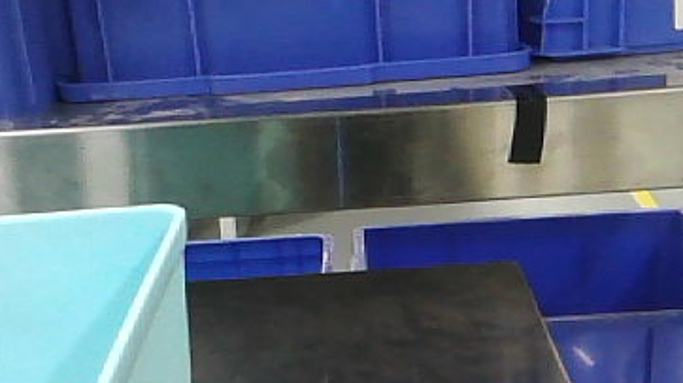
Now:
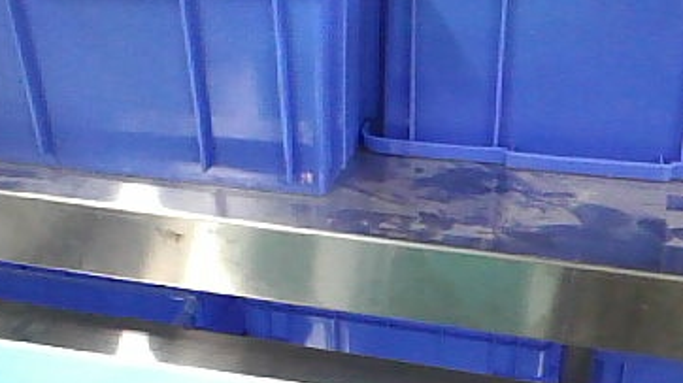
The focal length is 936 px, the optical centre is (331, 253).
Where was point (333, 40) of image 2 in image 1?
out of view
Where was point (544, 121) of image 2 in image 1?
[243, 41]
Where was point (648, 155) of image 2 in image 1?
[347, 59]
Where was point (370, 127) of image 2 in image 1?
[67, 80]
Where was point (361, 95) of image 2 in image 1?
[46, 34]
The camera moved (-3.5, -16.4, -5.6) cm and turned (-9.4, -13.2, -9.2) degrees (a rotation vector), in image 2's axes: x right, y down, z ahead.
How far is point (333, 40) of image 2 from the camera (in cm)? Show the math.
Match in image 1: out of view, so can't triangulate
Depth ~ 63.8 cm
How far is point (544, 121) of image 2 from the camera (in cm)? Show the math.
Match in image 1: (243, 41)
Lens distortion: small
Corrected for the turn = (243, 41) rotated by (9.4, 13.2, 9.2) degrees = (511, -126)
Parallax in y = -126 - 121 = -247 px
Pixels from centre = -126 - 253 = -379 px
Depth = (focal length * move down - pixels from centre * move ahead) / parallax = (936 * (-16.4) - (-379) * (-5.6)) / (-247) = (-15350.4 - 2122.4) / (-247) = -17472.8 / (-247) = 70.7 cm
